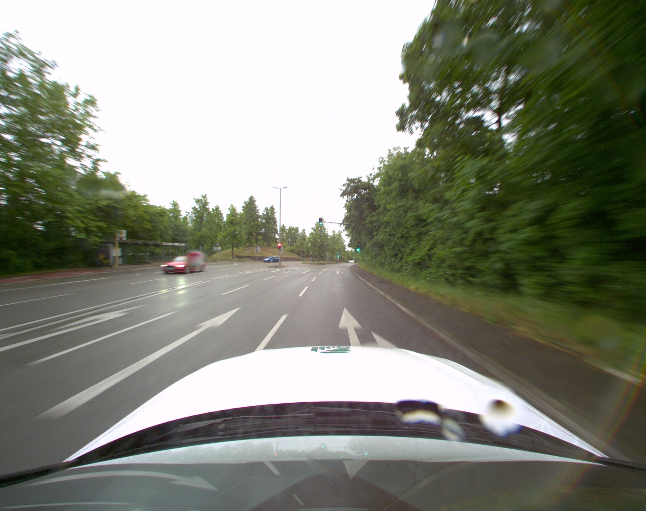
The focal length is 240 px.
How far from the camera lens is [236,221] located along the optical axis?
58.4 meters

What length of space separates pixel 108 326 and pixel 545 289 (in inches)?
392

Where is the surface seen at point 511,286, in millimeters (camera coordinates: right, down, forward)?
(5239, 899, 6892)

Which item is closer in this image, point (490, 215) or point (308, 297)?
point (490, 215)

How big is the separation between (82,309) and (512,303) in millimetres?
11201

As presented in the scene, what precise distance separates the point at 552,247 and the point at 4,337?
38.8ft

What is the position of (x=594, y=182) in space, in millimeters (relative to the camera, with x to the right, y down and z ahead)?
(4852, -1282, 4389)

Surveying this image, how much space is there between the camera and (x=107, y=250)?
883 inches

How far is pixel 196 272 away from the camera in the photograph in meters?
21.7

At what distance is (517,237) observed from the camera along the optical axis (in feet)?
16.8

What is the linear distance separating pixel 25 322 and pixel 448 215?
37.6 ft

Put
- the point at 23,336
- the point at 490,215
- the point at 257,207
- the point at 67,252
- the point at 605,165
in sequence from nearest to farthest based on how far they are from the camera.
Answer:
the point at 605,165
the point at 23,336
the point at 490,215
the point at 67,252
the point at 257,207

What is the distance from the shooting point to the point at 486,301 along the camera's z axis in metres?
5.92

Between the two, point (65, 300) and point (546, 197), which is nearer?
point (546, 197)

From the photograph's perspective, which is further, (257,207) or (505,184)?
(257,207)

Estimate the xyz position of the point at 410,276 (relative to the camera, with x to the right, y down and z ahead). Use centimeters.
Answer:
(408, 108, 1187)

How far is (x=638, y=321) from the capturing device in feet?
12.9

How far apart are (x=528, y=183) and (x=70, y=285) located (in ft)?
64.8

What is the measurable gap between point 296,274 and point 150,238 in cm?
2094

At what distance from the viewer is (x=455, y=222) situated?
7.72 meters

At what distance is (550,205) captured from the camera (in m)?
5.05

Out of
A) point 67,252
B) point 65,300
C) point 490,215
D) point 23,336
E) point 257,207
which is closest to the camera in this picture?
point 23,336

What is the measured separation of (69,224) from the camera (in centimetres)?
1703
